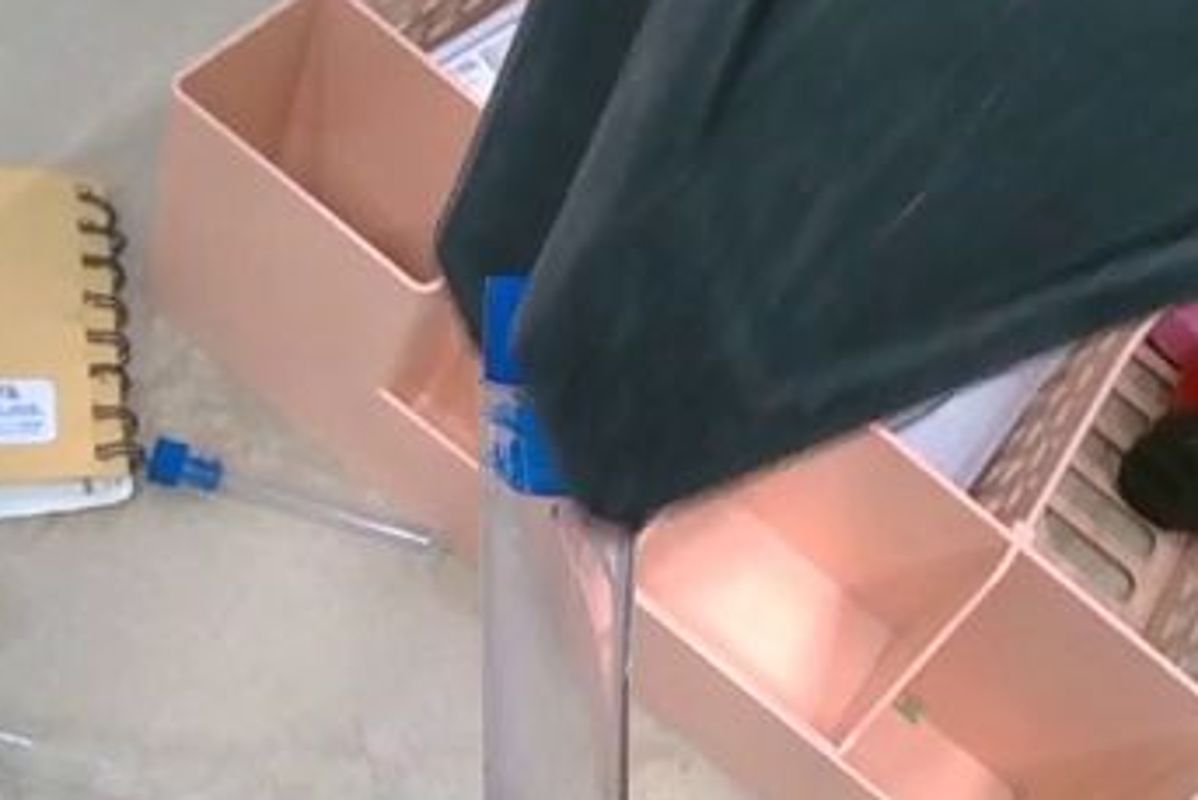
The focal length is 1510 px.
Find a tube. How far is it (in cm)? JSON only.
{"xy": [557, 763], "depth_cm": 12.5}
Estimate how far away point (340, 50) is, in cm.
41.4
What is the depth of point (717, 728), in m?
0.43
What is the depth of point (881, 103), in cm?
7.7
